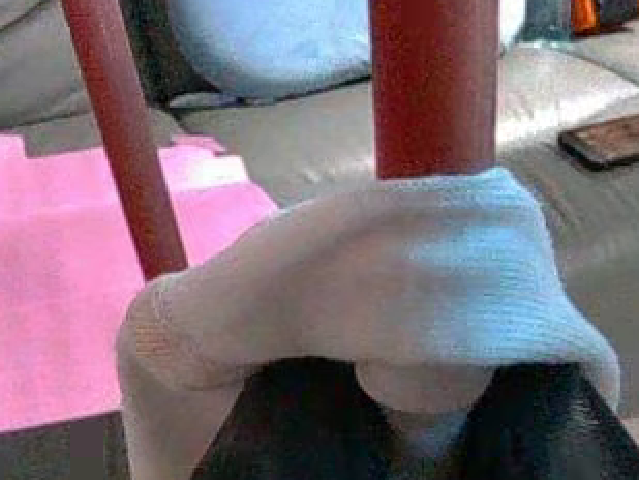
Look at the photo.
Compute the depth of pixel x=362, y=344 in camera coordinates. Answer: around 6.8 centimetres
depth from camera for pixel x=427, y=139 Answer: around 7.5 centimetres
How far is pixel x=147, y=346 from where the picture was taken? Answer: around 8.7 centimetres
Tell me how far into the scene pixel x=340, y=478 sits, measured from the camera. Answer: around 6.3 centimetres
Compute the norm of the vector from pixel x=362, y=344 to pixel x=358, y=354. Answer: around 0.1 centimetres
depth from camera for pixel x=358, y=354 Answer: around 6.8 centimetres
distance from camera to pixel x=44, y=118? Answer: around 99.2 centimetres
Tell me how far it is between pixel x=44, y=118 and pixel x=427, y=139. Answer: around 98.4 centimetres
